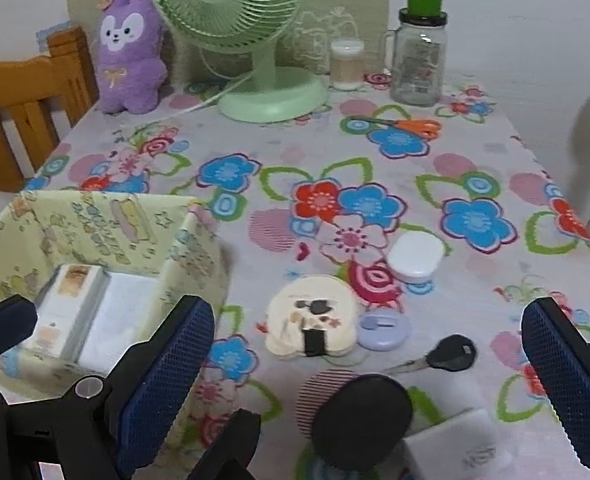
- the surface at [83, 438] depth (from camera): 65 millimeters
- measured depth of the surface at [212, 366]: 306 millimeters
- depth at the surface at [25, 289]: 323 millimeters
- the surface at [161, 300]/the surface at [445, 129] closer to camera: the surface at [161, 300]
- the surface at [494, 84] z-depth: 680 millimeters
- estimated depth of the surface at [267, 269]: 373 millimeters
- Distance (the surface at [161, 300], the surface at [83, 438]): 173 millimeters
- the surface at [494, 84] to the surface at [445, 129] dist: 275 millimeters
